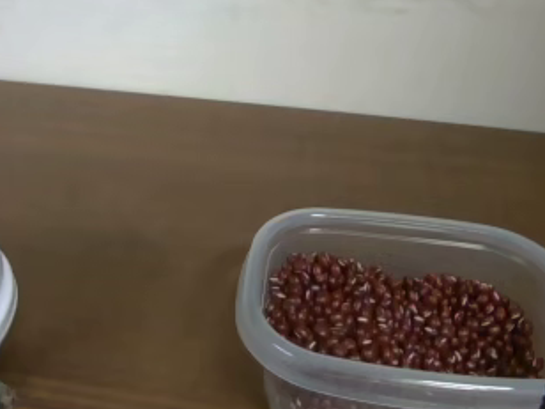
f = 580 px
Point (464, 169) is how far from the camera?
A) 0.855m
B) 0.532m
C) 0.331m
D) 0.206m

B

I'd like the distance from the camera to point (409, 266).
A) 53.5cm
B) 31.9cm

B

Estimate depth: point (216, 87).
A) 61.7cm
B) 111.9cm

A

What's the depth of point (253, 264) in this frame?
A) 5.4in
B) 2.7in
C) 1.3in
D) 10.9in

D

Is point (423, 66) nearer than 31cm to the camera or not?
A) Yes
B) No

B

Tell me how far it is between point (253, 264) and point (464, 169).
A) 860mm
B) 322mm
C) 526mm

B

